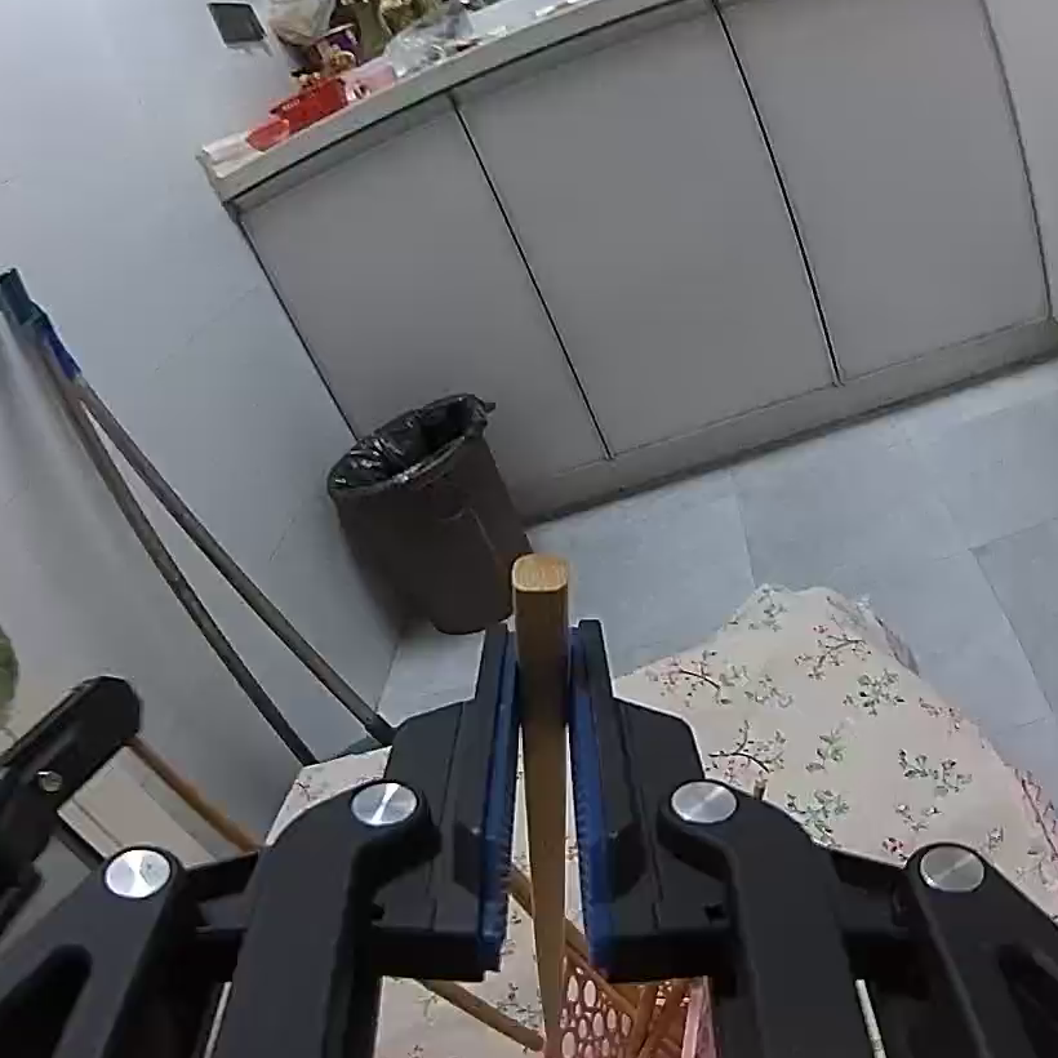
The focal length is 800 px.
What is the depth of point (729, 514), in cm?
122.5
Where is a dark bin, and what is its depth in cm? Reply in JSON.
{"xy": [425, 507], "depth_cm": 111.2}
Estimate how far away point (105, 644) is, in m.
0.704
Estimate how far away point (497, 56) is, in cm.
101.7
